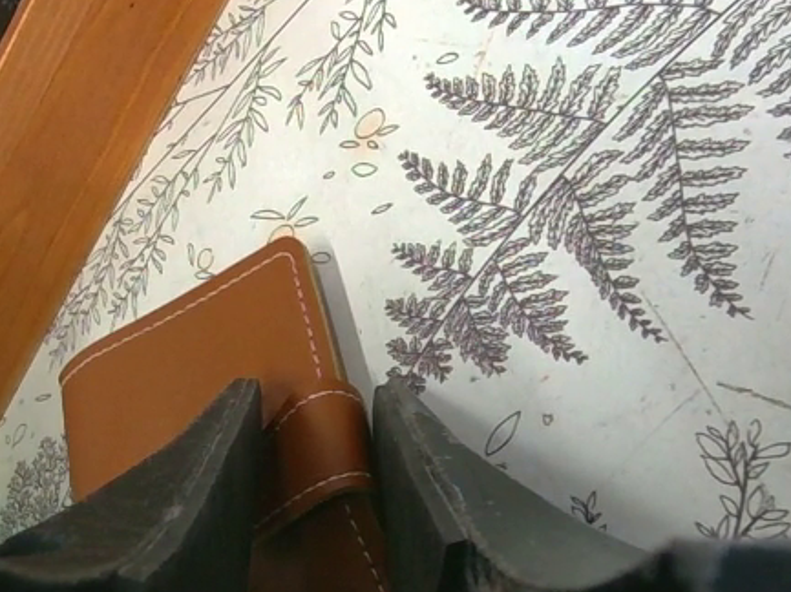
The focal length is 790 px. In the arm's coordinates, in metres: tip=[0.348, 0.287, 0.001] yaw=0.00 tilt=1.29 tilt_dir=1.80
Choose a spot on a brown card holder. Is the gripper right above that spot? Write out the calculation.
Brown card holder: pixel (245, 329)
Spot straight below the gripper: (321, 404)
Error right in the image ~ -0.019 m
Error up in the image ~ 0.018 m
Image right, in the arm's axes = (cos(yaw), sin(yaw)) = (cos(0.00), sin(0.00)) = (1.000, 0.000)
Image up, in the arm's axes = (-sin(yaw), cos(yaw)) = (0.000, 1.000)
Move = error right * image right + error up * image up = -0.019 * (1.000, 0.000) + 0.018 * (0.000, 1.000) = (-0.019, 0.018) m
Goal = tip + move = (0.348, 0.287) + (-0.019, 0.018) = (0.329, 0.305) m
Length of the move = sqrt((-0.019)**2 + 0.018**2) = 0.026 m
Lined up (within 0.02 m)? 0.026 >= 0.02, so no
